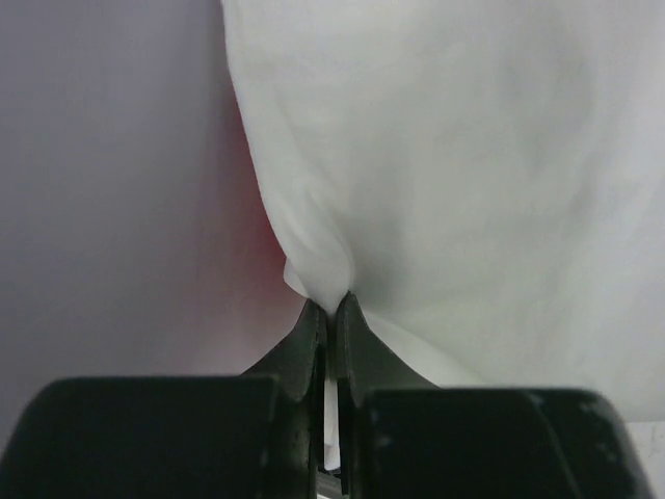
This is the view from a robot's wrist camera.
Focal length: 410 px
1. Give me the depth of the surface at (528, 300). I need it in inches. Answer in a sentence.
It's 7.9 inches away.
2. What's the camera's distance to the surface at (603, 434) in inches? Tell me briefly.
Somewhere near 1.2 inches.
3. Give an estimate of the distance between the surface at (407, 203) and the surface at (583, 131). I need it in inches. Answer in a sentence.
I'd say 3.7 inches.
